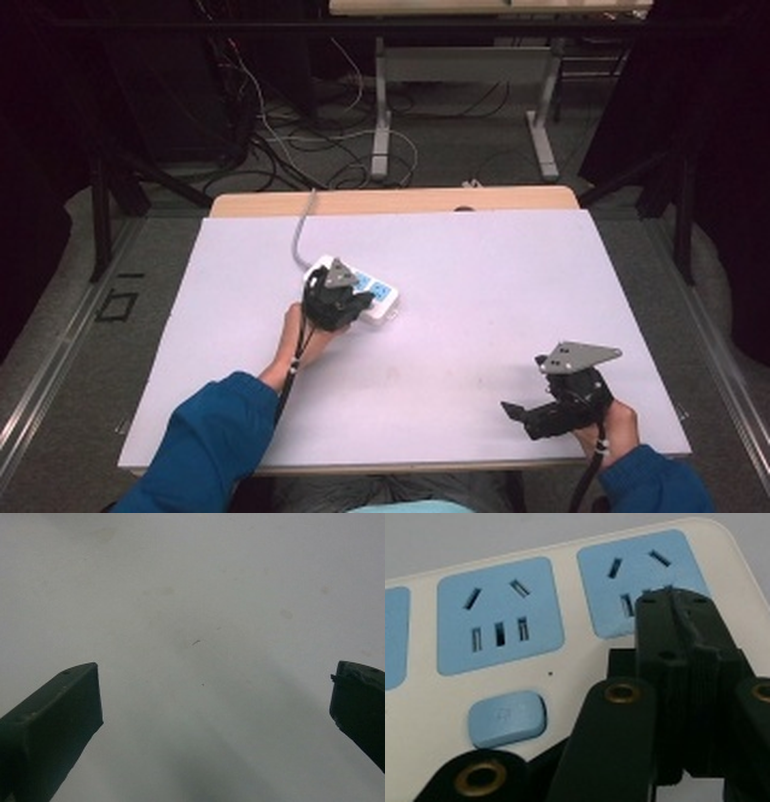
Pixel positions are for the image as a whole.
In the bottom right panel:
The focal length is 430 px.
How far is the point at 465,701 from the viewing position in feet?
0.376

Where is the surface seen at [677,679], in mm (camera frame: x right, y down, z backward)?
(18, 4, -78)

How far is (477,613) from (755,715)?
8.5cm

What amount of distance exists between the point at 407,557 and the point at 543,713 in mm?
112

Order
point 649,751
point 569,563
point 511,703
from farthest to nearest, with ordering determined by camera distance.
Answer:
point 569,563 → point 511,703 → point 649,751

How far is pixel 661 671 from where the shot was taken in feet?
0.259

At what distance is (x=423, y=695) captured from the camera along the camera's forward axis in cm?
11.7

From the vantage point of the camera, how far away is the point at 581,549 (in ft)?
0.440

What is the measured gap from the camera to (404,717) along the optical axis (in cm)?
11.5

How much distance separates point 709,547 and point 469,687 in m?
0.081

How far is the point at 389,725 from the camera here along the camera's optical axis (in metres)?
0.115

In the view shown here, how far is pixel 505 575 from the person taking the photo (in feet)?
0.436

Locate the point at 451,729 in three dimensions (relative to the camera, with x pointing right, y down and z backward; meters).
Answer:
(-0.030, 0.017, -0.112)

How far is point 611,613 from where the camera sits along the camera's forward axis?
121mm

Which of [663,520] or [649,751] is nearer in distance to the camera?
[649,751]

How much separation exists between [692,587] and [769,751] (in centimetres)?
7.1

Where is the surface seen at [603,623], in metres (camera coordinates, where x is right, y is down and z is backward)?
(0.008, -0.010, -0.120)

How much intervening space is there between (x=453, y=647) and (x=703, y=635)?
0.228 ft

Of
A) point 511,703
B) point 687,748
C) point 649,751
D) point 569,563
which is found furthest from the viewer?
point 569,563

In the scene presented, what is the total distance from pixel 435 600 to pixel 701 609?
0.079 meters

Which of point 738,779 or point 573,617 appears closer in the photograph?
point 738,779

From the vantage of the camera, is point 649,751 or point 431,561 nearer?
point 649,751

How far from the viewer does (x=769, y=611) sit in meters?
0.115
